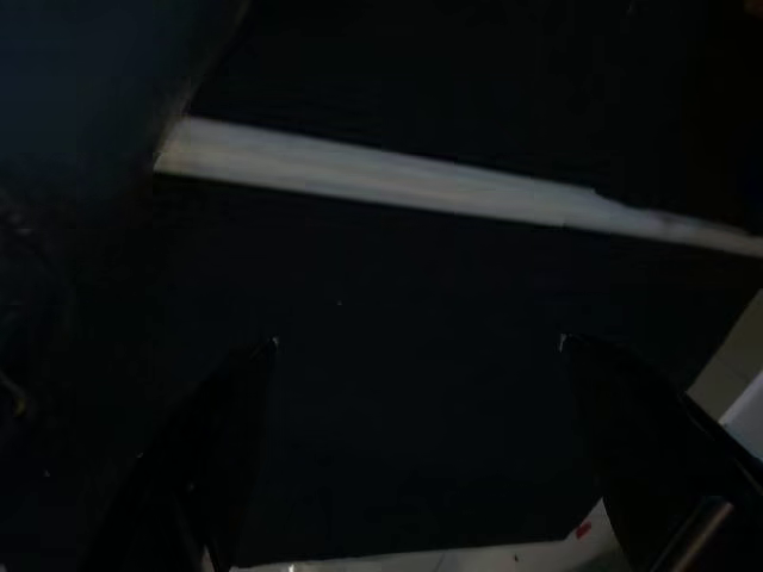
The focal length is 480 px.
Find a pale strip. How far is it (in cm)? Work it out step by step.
Location: (453, 190)
Opposite edges: (458, 214), (466, 165)
Span in pixels = √((466 − 458)² + (214 − 165)²) = 50 px
Real span ≈ 3.4 cm
Depth = focal length × real span ÷ span in pixels = 480 × 3.4 ÷ 50 = 32.6 cm
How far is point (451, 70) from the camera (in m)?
0.287
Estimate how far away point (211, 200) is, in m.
0.289
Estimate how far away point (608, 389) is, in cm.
9.2
